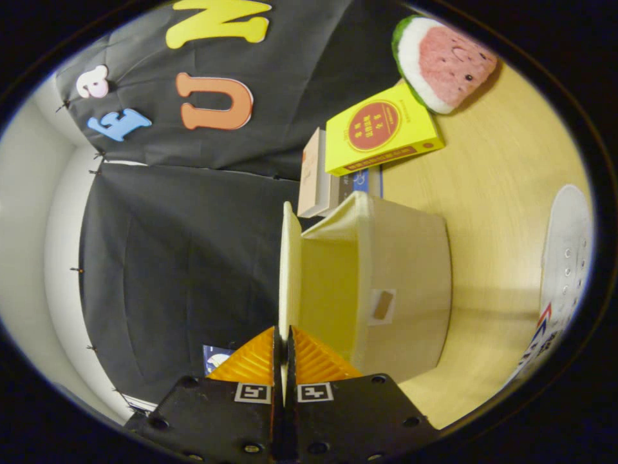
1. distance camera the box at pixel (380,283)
approximately 18.3 centimeters
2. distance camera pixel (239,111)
approximately 58.6 centimeters
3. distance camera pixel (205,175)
approximately 93.0 centimeters
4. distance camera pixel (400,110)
approximately 29.3 centimeters
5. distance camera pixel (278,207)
approximately 99.5 centimeters
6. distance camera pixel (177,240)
approximately 87.5 centimeters
